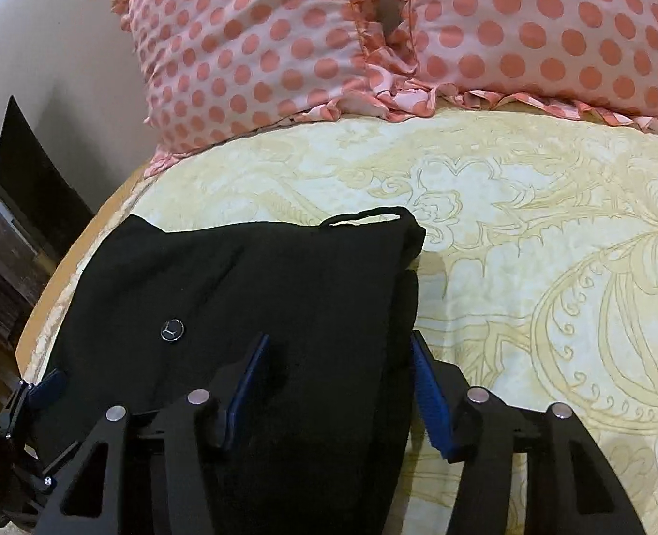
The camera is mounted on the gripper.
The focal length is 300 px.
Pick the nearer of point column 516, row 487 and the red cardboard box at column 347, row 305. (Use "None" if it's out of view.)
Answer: None
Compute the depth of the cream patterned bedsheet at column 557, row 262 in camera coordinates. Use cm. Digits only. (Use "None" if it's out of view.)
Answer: 12.3
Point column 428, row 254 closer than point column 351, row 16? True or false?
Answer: True.
